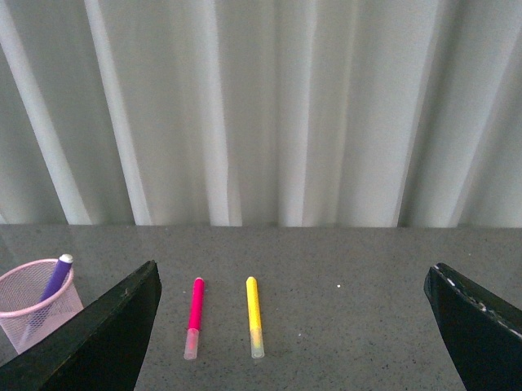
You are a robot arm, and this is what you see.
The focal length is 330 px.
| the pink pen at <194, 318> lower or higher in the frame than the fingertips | lower |
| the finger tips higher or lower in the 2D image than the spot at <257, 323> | higher |
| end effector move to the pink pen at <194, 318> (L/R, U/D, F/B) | left 9.8 cm, then down 28.4 cm, then forward 21.7 cm |
